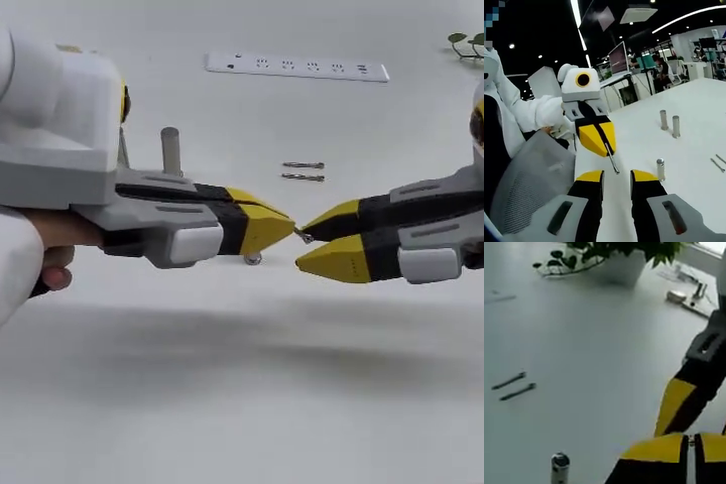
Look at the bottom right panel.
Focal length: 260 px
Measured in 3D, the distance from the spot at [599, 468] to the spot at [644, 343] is 12.2 inches.
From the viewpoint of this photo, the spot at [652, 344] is 20.4 inches away.
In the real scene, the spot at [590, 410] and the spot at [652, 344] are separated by 9.6 inches, point to point.
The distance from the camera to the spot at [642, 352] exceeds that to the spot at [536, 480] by 10.1 inches.
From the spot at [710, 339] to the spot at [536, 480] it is 7.8 inches.
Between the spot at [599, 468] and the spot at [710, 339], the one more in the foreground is the spot at [710, 339].
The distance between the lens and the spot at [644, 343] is 20.1 inches.
